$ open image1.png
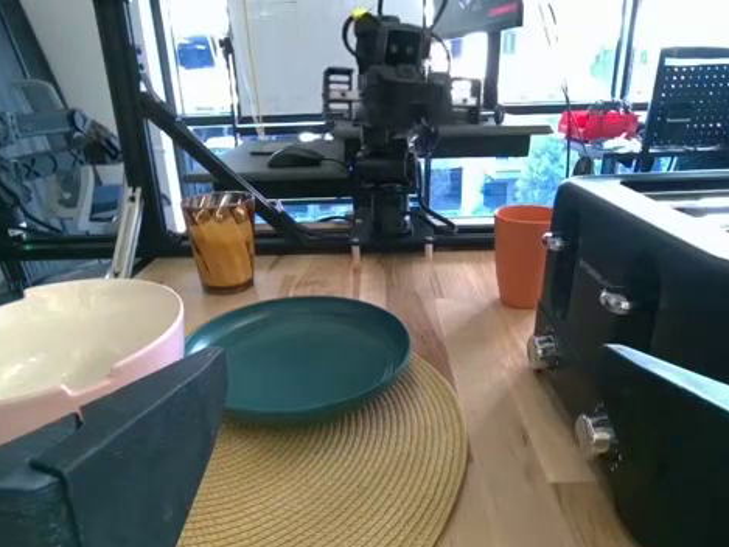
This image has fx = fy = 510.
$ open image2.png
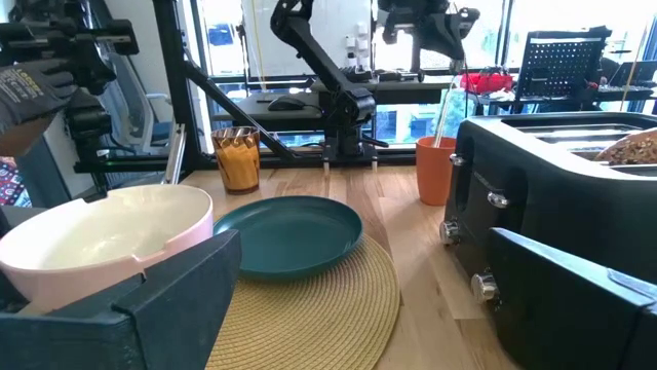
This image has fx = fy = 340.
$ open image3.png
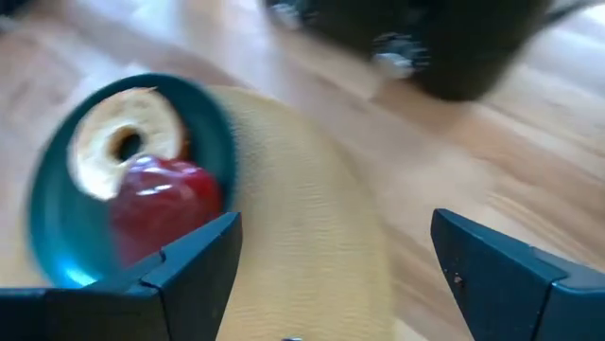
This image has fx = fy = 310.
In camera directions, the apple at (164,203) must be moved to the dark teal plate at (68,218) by 4.8 inches left, 0.8 inches down and 3.0 inches forward.
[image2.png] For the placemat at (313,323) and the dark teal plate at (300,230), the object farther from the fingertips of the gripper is the dark teal plate.
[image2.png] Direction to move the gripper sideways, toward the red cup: right.
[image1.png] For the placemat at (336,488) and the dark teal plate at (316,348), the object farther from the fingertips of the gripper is the dark teal plate.
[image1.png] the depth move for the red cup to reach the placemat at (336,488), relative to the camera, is closer
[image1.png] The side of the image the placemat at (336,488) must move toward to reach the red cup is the right.
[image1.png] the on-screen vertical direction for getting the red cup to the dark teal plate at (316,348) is down
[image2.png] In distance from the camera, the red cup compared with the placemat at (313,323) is farther.
